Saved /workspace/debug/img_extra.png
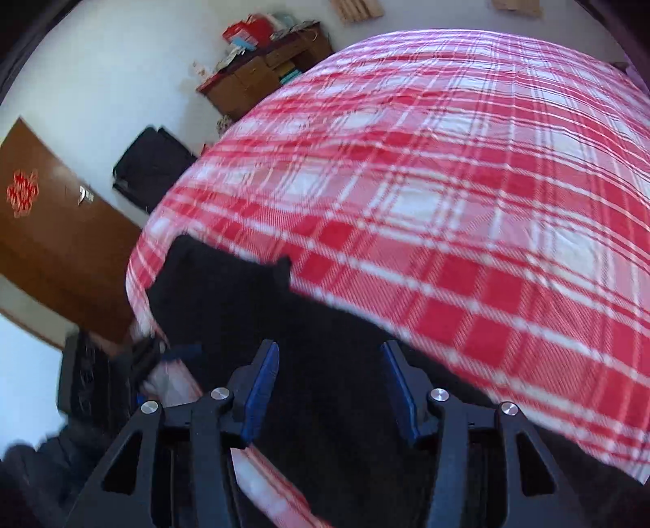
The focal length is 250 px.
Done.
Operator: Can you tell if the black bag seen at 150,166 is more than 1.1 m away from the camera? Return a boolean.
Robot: True
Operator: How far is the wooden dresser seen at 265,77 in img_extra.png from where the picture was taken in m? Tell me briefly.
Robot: Somewhere near 1.384 m.
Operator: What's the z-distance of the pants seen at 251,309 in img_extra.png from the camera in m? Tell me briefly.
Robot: Estimated at 0.238 m.
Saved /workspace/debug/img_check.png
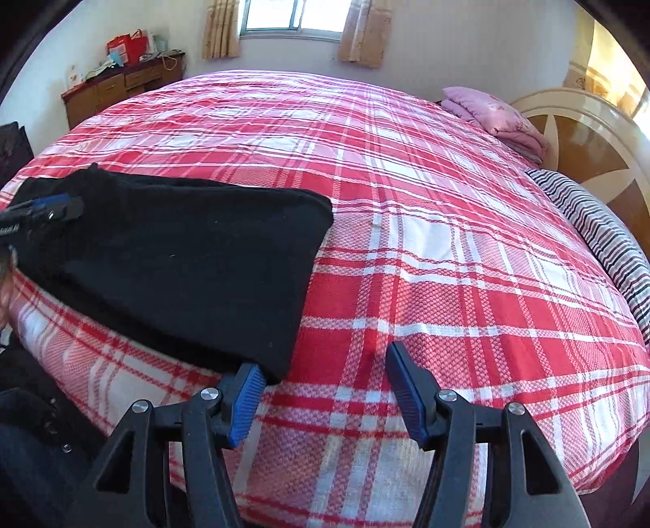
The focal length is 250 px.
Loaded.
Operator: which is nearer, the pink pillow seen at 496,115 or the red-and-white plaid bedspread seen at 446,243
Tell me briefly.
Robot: The red-and-white plaid bedspread, it seems.
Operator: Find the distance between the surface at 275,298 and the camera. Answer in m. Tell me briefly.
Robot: Roughly 0.135 m from the viewpoint.
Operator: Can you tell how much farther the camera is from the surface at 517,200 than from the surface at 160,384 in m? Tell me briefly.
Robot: Something like 0.249 m.
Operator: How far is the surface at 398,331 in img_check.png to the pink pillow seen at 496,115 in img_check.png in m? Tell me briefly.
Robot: ~1.156 m
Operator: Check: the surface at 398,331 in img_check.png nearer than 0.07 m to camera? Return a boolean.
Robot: False
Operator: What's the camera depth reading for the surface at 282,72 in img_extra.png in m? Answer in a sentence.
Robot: It's 1.537 m away.
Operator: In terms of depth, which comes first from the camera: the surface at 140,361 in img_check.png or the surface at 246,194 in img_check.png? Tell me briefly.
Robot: Looks like the surface at 140,361 in img_check.png.
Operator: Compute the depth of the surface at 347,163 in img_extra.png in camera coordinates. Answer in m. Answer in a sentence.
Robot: I'd say 0.297 m.
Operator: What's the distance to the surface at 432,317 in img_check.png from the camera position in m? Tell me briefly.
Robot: Somewhere near 0.137 m.
